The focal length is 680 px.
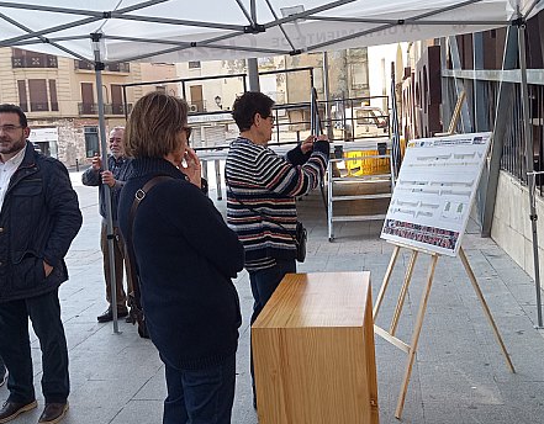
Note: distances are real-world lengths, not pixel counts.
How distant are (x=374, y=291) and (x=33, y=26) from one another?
4.05m

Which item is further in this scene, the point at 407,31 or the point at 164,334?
the point at 407,31

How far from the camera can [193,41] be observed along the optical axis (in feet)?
19.2

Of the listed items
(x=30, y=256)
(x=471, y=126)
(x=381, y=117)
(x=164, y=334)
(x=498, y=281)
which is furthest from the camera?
(x=381, y=117)

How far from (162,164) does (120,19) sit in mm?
3036

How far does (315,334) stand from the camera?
2825 mm

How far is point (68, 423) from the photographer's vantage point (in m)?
4.21

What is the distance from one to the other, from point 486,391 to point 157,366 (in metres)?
2.34

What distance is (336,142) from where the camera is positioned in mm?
11430

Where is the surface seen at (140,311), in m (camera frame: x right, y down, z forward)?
(-1.14, 0.85, 5.90)

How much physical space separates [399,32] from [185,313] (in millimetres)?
3930

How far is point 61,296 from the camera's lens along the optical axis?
7.82 metres

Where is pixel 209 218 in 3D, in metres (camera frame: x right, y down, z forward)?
(-0.23, 0.02, 2.51)

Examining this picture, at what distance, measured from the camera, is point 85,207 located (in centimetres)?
1828

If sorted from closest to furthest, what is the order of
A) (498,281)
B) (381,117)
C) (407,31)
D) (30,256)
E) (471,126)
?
(30,256)
(407,31)
(498,281)
(471,126)
(381,117)

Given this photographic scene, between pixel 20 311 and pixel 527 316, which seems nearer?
pixel 20 311

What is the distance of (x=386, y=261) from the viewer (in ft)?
27.8

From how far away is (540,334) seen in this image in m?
5.35

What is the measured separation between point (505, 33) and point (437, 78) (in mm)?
6188

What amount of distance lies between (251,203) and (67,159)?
155 ft

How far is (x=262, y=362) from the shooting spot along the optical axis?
114 inches

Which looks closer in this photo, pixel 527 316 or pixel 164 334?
pixel 164 334

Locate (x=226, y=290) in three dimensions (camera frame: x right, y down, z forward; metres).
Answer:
(-0.18, 0.30, 2.66)
